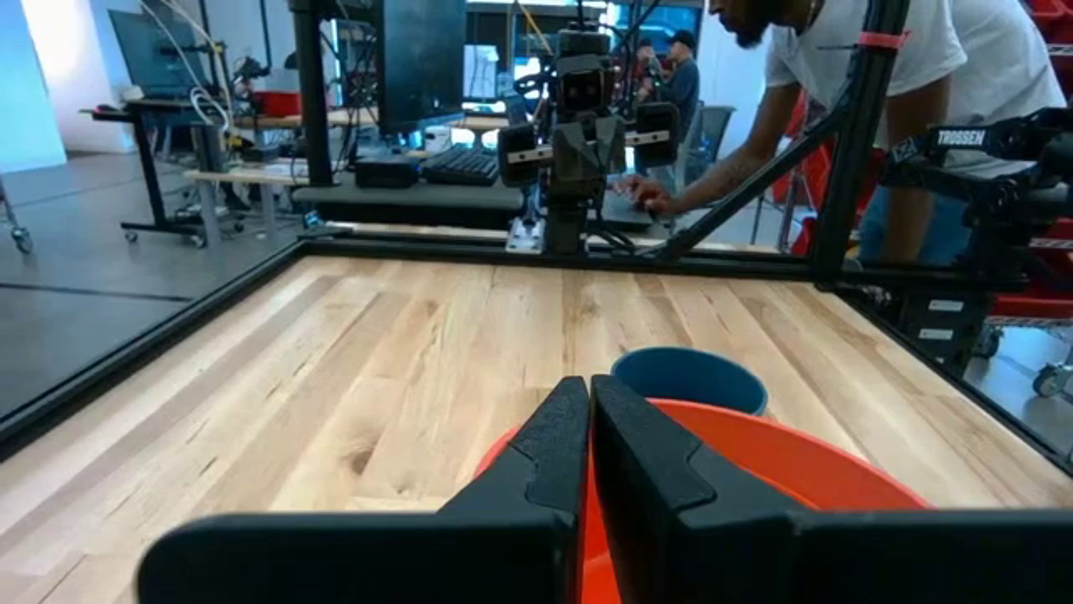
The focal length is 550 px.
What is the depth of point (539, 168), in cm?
59.0
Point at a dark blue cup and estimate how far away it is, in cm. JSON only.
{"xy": [679, 374], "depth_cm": 31.5}
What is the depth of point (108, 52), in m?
4.870
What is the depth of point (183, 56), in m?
3.466
